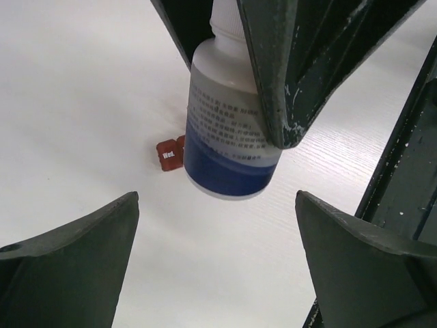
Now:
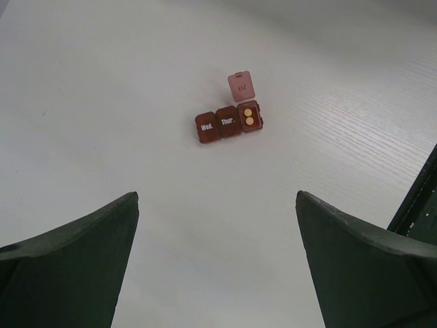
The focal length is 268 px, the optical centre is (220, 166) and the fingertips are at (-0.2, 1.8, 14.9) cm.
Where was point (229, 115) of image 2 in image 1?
[190, 142]
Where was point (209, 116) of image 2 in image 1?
[170, 144]
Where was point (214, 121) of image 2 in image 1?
[176, 149]
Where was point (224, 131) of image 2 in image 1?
[185, 158]
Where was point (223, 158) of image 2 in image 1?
[186, 184]
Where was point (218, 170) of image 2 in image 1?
[182, 196]
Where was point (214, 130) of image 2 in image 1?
[176, 157]
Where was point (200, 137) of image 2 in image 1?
[162, 165]
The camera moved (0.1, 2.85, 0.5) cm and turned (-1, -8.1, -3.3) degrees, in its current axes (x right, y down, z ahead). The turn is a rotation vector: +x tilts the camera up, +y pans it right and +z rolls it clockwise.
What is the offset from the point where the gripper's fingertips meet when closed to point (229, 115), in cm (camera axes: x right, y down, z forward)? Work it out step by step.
Same point in image 1: (190, 142)
Lens distortion: small
With the camera's turn undone = (190, 142) rotated by (1, 8.1, 3.3) degrees = (230, 137)
Shift in y = 137 - 115 = 22 px
Pixels from centre = 137 - 166 = -29 px
Depth = (focal length * move down - pixels from centre * move ahead) / shift = (268 * 2.85 - (-29) * 0.5) / 22 = (763.8 - (-14.5)) / 22 = 778.3 / 22 = 35.4 cm
Right of the camera = (x - centre x) * depth / focal length = (229 - 220) * 35.4 / 268 = 1.2 cm
Down from the camera = (y - centre y) * depth / focal length = (115 - 166) * 35.4 / 268 = -6.7 cm
Offset = (right, down, depth) - fingertips = (1.2, -6.7, 35.4) - (-0.2, 1.8, 14.9) = (1.4, -8.5, 20.5) cm
Would the fingertips close on that exact spot? no
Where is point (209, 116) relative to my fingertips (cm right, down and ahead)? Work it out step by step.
Same point in image 1: (170, 144)
Lens distortion: small
With the camera's turn undone = (170, 144) rotated by (1, 8.1, 3.3) degrees = (210, 138)
Shift in y = 138 - 116 = 22 px
Pixels from centre = 138 - 166 = -28 px
Depth = (focal length * move down - pixels from centre * move ahead) / shift = (268 * 2.85 - (-28) * 0.5) / 22 = (763.8 - (-14)) / 22 = 777.8 / 22 = 35.4 cm
Right of the camera = (x - centre x) * depth / focal length = (209 - 220) * 35.4 / 268 = -1.5 cm
Down from the camera = (y - centre y) * depth / focal length = (116 - 166) * 35.4 / 268 = -6.6 cm
Offset = (right, down, depth) - fingertips = (-1.5, -6.6, 35.4) - (-0.2, 1.8, 14.9) = (-1.3, -8.4, 20.5) cm
Would the fingertips close on that exact spot? no
